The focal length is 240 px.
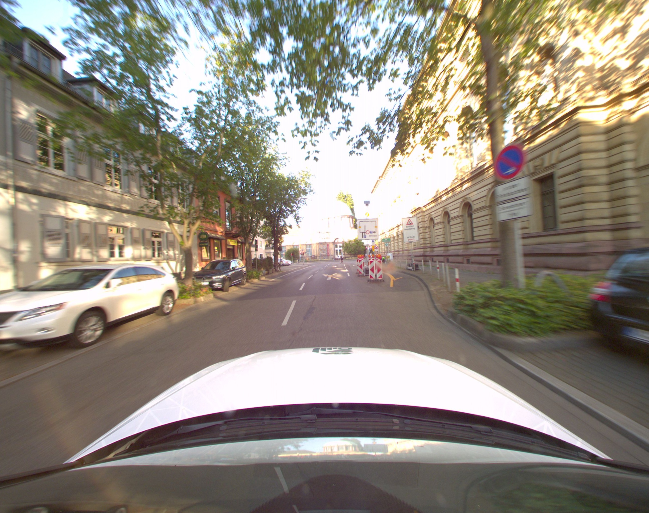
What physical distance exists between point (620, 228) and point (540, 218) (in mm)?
2596

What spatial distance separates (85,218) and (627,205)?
789 inches

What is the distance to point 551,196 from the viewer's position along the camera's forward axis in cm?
962

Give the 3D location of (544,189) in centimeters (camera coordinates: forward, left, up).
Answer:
(1009, -895, 270)

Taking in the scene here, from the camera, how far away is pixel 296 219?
106 feet

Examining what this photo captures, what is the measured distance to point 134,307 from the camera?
6.48 metres

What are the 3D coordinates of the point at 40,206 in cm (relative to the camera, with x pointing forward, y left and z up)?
(903, 1073, 177)

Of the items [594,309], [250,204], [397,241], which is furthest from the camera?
[397,241]

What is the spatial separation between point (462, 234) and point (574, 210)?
27.1 ft

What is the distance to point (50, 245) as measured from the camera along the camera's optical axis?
30.2 feet

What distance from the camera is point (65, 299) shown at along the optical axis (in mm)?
4798

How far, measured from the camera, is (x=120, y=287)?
6.13 metres

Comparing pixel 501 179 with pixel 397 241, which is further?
pixel 397 241

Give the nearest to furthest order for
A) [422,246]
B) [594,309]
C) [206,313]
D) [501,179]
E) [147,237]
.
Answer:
[594,309]
[501,179]
[206,313]
[147,237]
[422,246]

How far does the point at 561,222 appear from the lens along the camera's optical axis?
8770 mm

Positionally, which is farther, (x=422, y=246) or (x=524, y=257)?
(x=422, y=246)

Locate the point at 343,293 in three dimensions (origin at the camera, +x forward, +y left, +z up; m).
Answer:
(9.55, -0.56, -1.50)

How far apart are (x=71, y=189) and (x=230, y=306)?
8685mm

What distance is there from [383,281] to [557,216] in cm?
750

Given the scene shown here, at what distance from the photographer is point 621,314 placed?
2.91 m

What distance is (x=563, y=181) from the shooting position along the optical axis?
859cm

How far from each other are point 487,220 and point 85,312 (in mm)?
16620

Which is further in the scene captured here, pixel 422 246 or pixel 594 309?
pixel 422 246
